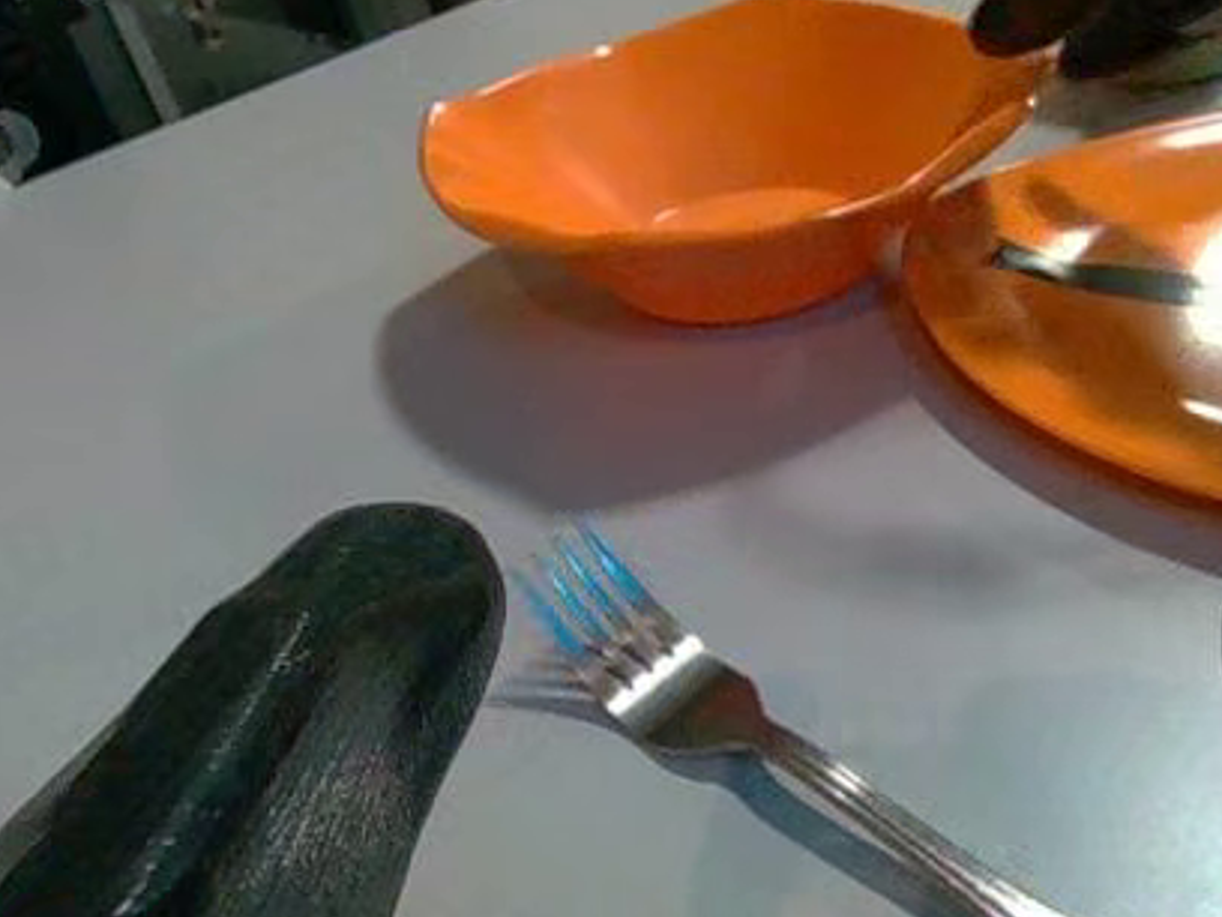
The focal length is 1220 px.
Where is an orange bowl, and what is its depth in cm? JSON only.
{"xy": [723, 163], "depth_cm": 44.8}
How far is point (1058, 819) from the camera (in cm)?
21.8
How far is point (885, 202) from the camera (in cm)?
33.4
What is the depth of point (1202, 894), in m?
0.202
